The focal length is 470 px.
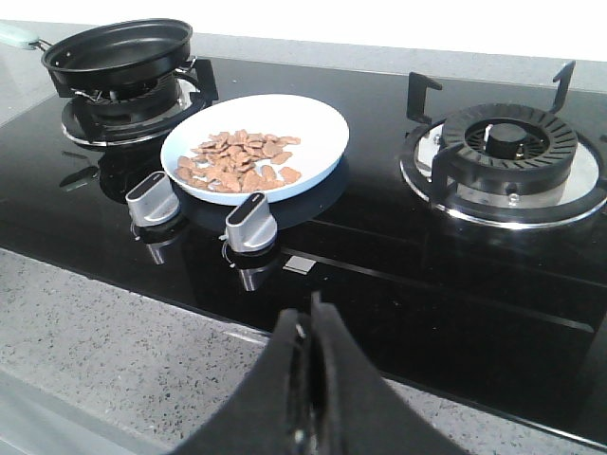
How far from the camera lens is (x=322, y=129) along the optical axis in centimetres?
48.5

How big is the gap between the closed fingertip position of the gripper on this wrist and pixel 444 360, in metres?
0.198

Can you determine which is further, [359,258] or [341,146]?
[341,146]

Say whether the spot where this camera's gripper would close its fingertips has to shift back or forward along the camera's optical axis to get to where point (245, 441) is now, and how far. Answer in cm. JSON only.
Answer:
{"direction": "back", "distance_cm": 5.4}

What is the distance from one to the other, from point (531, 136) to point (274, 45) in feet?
1.449

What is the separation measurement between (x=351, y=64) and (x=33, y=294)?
482 mm

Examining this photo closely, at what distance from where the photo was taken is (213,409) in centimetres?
27.9

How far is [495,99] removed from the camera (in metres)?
0.537

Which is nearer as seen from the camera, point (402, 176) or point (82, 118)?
point (402, 176)

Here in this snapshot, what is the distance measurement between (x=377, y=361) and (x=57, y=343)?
0.717 feet

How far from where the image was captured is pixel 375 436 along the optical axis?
6.3 centimetres

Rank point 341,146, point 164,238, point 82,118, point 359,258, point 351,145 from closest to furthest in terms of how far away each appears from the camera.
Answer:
point 359,258, point 164,238, point 341,146, point 351,145, point 82,118

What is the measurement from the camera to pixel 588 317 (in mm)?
300

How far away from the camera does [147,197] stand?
0.381 meters

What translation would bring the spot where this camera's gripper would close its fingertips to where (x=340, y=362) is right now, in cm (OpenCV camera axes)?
(0.4, -0.6, -3.3)

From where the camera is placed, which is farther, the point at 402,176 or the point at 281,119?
the point at 281,119

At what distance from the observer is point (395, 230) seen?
377mm

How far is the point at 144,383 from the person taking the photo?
29.6 cm

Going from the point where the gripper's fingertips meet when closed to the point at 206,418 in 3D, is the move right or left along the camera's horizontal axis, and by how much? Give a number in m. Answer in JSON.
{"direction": "left", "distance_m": 0.058}

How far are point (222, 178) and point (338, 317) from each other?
341 millimetres

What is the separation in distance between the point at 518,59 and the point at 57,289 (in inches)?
23.43

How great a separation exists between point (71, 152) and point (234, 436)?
530 millimetres

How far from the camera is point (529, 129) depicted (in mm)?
425

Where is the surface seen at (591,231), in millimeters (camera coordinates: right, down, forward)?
(220, 12, 357)

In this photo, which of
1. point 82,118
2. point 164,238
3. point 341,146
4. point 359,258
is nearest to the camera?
point 359,258

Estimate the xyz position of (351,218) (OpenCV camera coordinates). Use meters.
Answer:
(0.043, 0.002, 0.394)

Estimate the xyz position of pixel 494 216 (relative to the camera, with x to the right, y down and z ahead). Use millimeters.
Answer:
(151, 0, 366)
